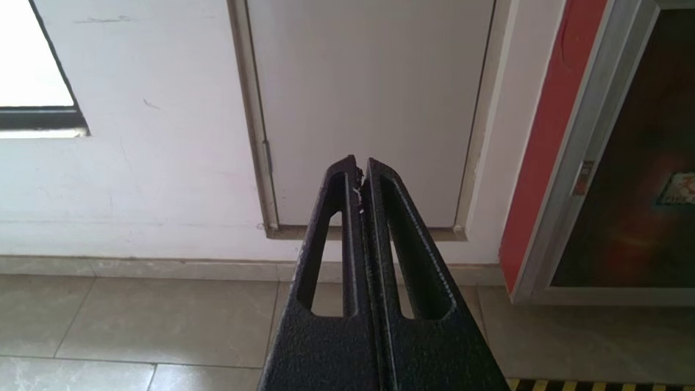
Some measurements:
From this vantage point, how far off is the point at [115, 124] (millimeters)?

1131 mm

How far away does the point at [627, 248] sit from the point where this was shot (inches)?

43 in

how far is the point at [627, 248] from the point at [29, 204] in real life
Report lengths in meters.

1.53 m

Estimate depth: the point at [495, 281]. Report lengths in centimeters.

143 cm

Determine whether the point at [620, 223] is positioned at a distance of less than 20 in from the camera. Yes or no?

no

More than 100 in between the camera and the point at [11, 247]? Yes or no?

no

